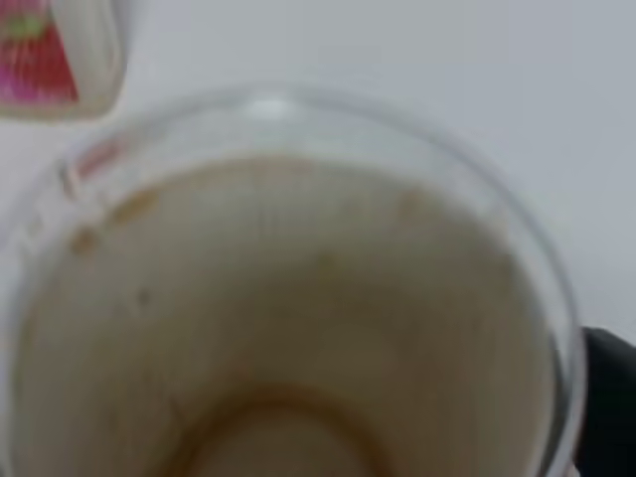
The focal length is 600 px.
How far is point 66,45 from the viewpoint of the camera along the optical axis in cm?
21.1

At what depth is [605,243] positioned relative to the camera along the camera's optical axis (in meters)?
0.205

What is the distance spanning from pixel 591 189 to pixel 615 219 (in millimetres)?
15

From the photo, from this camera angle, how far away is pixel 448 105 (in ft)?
0.807

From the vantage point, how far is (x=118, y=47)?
0.233m

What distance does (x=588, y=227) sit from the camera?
20.9 centimetres

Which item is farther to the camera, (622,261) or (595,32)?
(595,32)

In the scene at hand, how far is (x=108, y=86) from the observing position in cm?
22.9

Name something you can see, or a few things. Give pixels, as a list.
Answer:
- cup [288,298]

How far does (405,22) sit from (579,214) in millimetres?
127

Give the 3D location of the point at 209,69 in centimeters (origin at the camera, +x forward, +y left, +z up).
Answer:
(24.7, 4.5, 6.9)

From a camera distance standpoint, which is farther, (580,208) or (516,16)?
(516,16)

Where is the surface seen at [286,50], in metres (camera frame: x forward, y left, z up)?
(0.261, 0.014, 0.081)

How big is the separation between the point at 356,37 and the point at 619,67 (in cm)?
11.9

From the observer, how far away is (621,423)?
86 mm

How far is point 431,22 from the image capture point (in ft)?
0.936

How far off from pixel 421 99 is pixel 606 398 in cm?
17.6

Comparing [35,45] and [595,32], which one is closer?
[35,45]
